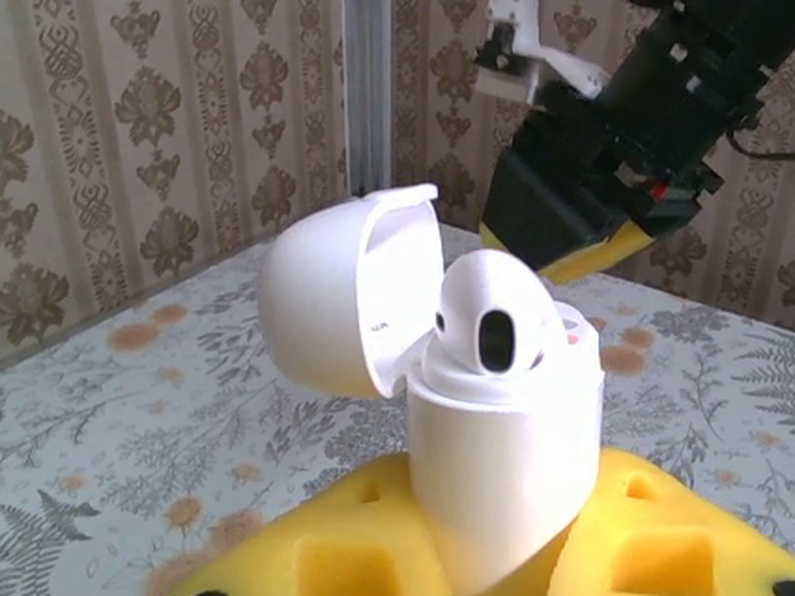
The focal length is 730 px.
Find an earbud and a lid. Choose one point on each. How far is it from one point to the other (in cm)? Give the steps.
Earbud: at (498, 314), depth ≈ 7.1 cm
Lid: at (352, 273), depth ≈ 7.0 cm
Gap in the image plane ≈ 1.4 cm
Depth gap = 7.1 - 7.0 = 0.1 cm
Straight-line distance = √(gap in the image plane² + depth gap²) = √(1.4² + 0.1²) = 1.4 cm
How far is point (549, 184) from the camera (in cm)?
32.3
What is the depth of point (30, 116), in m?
0.568
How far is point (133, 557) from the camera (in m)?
0.418
